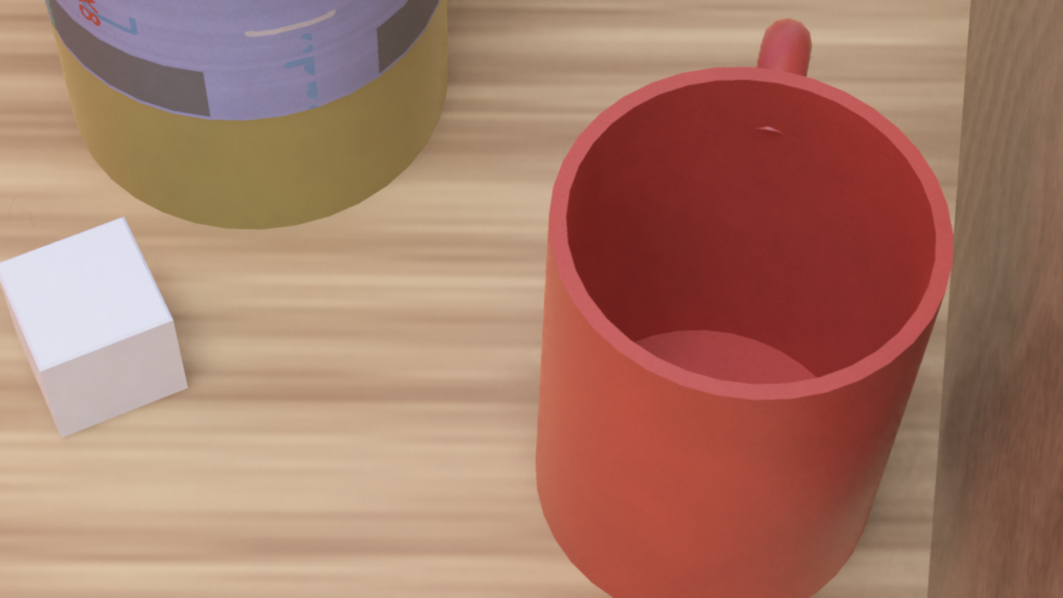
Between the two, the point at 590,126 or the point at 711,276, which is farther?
the point at 711,276

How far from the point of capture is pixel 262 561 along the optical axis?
436mm

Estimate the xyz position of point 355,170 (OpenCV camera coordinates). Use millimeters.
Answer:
(-39, -28, 474)

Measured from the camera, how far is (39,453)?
0.448 m

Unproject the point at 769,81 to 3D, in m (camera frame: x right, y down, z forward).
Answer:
(0.043, -0.040, 0.391)

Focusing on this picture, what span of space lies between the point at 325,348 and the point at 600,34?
10.8 cm

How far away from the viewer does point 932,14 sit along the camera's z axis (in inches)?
20.42

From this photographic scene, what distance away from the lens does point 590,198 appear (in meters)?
0.398

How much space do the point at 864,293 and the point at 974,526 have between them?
5.6 centimetres

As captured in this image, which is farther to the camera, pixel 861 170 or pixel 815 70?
pixel 815 70

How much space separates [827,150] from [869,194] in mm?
11

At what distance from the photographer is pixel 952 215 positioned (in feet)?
1.596

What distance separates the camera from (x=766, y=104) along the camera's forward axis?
396mm

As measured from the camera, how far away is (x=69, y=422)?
446 mm

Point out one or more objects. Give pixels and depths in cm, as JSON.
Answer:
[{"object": "cube", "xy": [93, 326], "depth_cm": 43.2}]

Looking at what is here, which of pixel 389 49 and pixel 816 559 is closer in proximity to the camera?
pixel 816 559

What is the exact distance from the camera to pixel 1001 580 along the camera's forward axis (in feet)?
1.142

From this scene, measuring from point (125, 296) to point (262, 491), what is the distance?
1.93 inches
